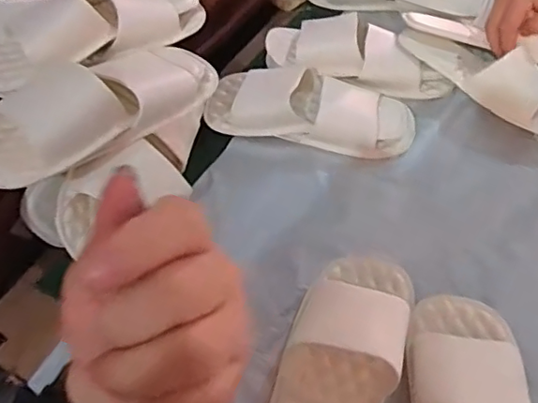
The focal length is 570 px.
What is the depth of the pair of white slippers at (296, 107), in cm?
65.5
